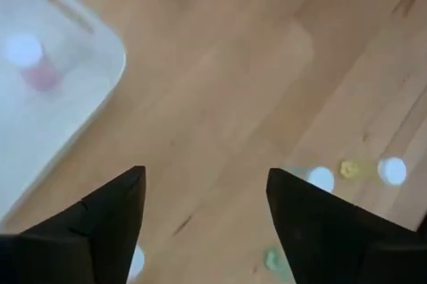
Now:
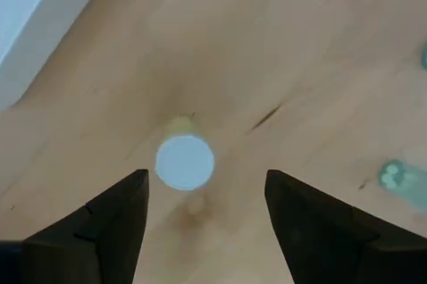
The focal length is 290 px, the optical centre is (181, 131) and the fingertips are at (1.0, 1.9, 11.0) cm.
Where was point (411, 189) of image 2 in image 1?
[284, 270]
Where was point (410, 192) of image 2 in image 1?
[284, 272]
